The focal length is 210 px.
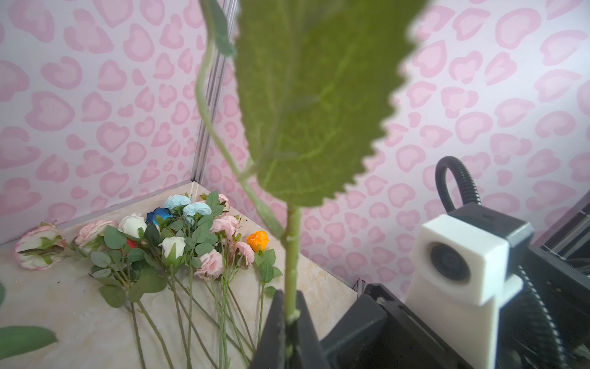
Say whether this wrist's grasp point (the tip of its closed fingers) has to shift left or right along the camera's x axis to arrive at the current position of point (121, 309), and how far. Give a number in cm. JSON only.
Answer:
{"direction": "left", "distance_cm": 31.4}

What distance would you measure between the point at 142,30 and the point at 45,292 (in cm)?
53.2

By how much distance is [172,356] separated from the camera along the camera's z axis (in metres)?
0.366

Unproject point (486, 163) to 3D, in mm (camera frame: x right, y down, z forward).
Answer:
(501, -49, 517)

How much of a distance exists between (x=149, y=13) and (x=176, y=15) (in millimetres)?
70

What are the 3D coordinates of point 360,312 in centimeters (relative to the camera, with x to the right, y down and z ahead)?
(5.0, 8.1, 14.0)

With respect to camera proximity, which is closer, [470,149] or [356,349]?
[356,349]

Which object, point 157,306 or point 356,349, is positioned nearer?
point 356,349

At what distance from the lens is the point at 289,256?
7.5 cm

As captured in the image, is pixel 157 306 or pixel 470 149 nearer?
pixel 157 306

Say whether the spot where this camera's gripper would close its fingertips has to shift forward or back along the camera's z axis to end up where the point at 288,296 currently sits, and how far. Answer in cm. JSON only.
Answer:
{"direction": "back", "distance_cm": 1.8}

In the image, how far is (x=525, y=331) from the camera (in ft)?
0.458

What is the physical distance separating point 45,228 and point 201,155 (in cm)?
47.3

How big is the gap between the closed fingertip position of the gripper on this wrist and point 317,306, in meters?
0.548

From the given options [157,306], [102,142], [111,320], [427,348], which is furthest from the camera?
[102,142]

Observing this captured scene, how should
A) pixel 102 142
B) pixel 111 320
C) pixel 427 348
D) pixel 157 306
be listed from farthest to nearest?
pixel 102 142, pixel 157 306, pixel 111 320, pixel 427 348

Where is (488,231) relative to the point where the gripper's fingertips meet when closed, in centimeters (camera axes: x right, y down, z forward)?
(9.7, -3.0, 0.4)

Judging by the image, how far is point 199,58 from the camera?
2.071ft

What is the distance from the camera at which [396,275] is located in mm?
678

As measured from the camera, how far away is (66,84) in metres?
0.403

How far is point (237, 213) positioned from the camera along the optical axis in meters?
0.760

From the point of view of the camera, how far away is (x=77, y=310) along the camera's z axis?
1.203 ft

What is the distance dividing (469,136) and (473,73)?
13.8 cm

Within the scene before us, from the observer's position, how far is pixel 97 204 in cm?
55.7

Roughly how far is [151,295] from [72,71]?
1.461 feet

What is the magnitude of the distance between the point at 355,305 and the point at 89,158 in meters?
0.641

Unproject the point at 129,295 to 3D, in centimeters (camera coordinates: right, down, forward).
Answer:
(-30.1, 19.8, 39.4)
